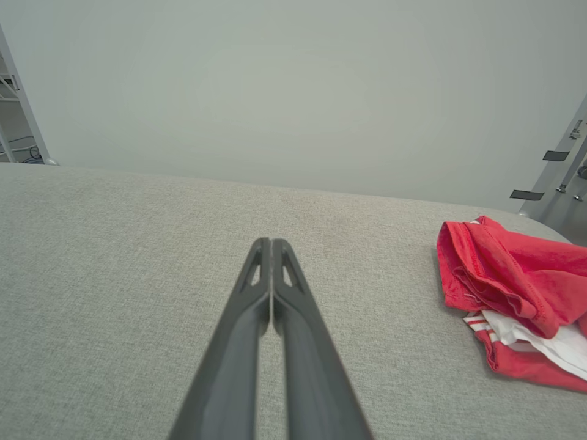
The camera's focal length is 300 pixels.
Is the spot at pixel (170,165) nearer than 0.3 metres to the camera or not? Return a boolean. False
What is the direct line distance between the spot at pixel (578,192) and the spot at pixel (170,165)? 1.797 metres
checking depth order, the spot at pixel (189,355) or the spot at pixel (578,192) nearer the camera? The spot at pixel (189,355)
